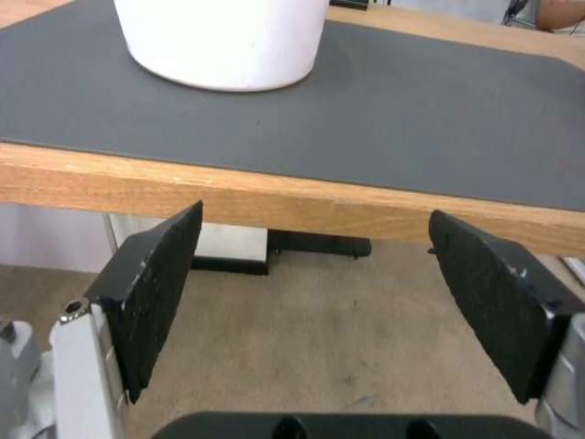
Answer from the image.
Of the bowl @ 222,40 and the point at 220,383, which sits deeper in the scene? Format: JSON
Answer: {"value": "point at 220,383"}
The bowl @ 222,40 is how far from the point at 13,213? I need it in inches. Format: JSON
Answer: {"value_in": 48.2}
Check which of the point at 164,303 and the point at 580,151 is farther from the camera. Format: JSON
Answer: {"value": "point at 580,151"}
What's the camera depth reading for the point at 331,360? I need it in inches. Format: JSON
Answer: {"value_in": 37.8}
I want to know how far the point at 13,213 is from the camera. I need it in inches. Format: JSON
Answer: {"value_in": 40.1}
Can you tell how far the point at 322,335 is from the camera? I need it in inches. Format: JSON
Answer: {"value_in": 39.9}
